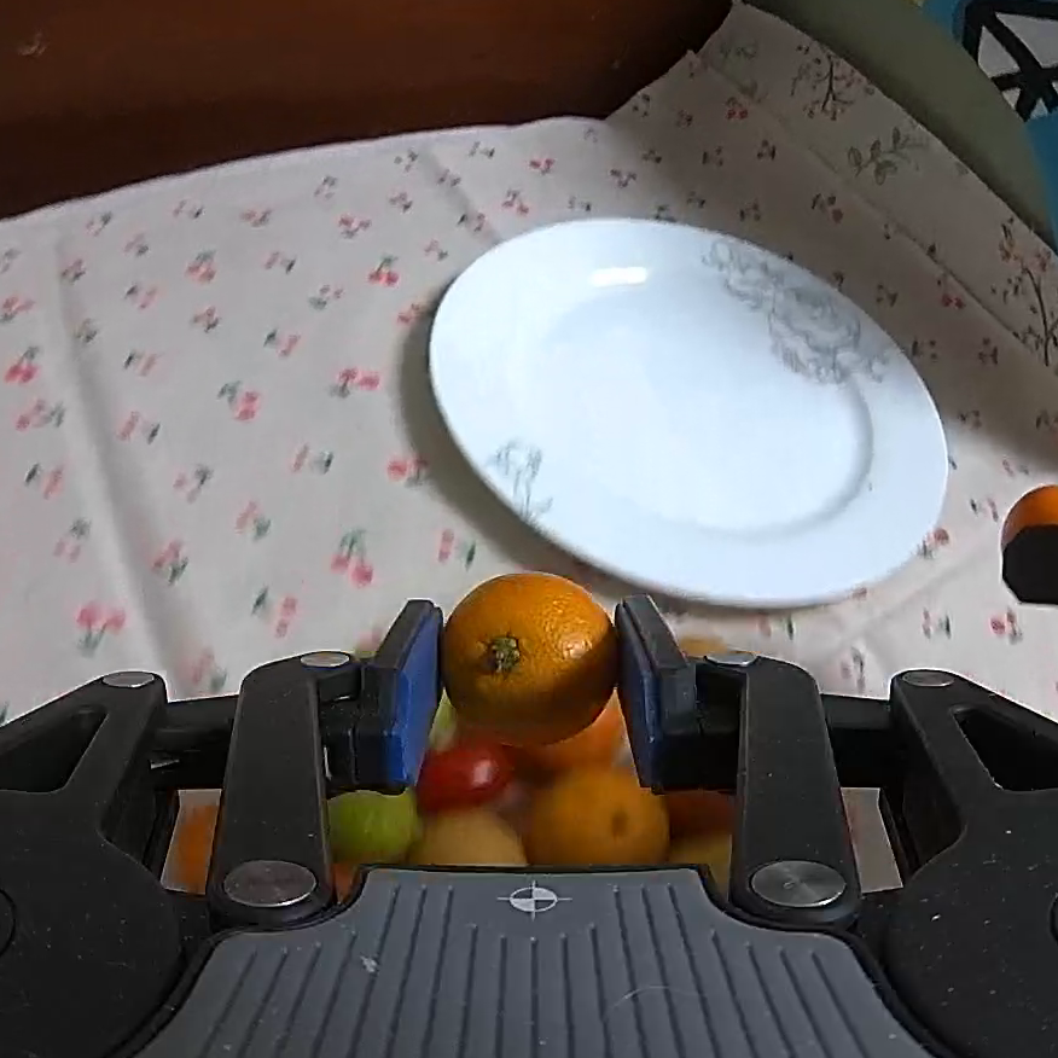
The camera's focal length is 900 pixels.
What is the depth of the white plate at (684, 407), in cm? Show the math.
Real span ≈ 20.3 cm
Edges: (441, 298), (933, 527)
Apparent span = √((933 − 441)² + (527 − 298)²) = 543 px
Distance = focal length × real span ÷ apparent span = 900 × 20.3 ÷ 543 = 33.6 cm
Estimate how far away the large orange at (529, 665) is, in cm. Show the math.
Real span ≈ 2.9 cm
Edges: (529, 574), (529, 751)
Apparent span = 751 − 574 = 177 px
Distance = focal length × real span ÷ apparent span = 900 × 2.9 ÷ 177 = 14.7 cm
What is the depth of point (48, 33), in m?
0.35
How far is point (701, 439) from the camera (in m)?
0.33
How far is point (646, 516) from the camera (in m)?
0.29
